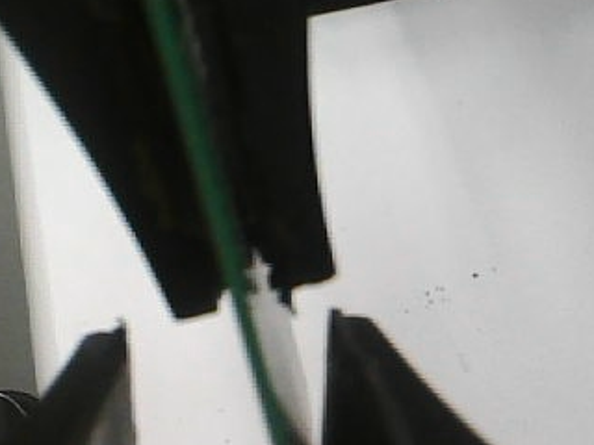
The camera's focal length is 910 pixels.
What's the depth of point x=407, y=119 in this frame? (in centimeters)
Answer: Roughly 33.0 centimeters
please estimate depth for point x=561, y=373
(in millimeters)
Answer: Roughly 292 millimeters
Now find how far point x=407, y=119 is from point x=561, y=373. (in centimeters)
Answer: Roughly 9.9 centimeters
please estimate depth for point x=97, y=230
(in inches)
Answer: Roughly 12.1 inches
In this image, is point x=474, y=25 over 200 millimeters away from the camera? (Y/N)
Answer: Y
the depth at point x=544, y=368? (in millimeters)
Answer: Roughly 292 millimeters
